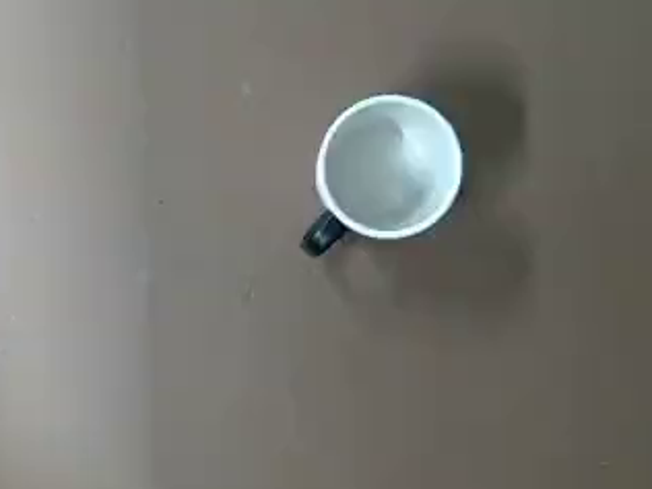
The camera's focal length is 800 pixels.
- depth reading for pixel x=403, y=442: 0.63 m
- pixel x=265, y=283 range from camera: 0.62 m
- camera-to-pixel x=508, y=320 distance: 0.64 m
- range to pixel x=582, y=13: 0.64 m
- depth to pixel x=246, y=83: 0.62 m
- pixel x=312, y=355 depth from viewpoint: 0.63 m
